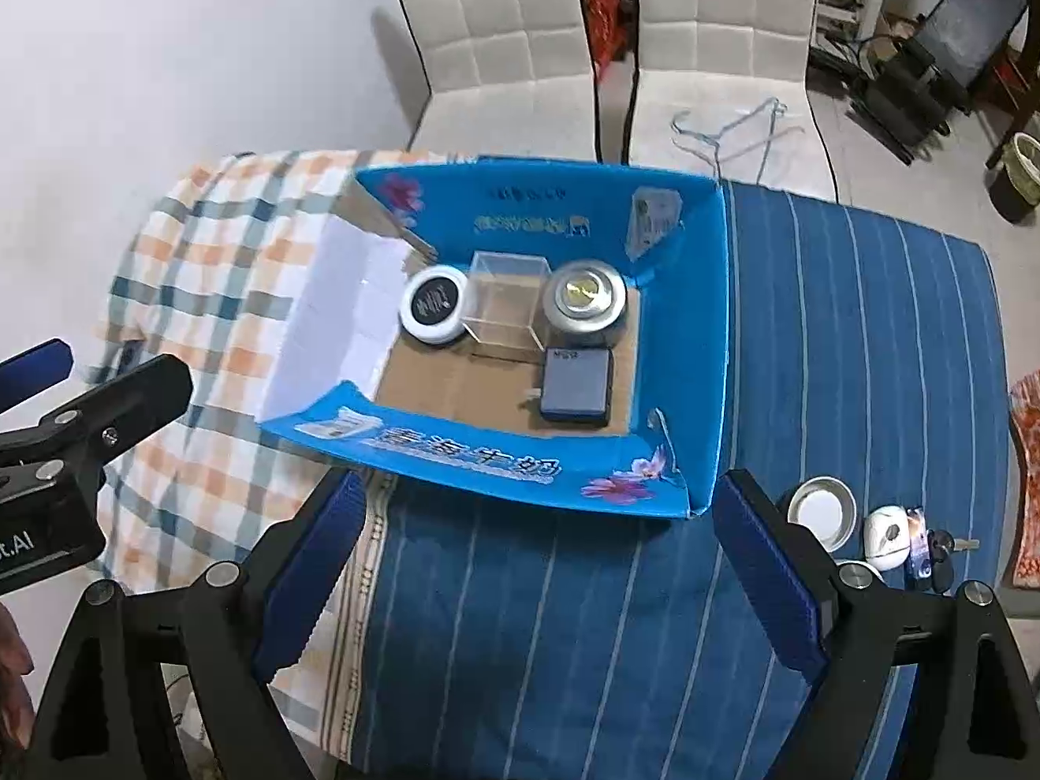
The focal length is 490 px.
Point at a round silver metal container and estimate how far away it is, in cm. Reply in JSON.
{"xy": [587, 294], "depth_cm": 37.9}
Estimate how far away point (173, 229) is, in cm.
57.7
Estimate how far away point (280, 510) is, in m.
0.42
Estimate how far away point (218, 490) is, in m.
0.44
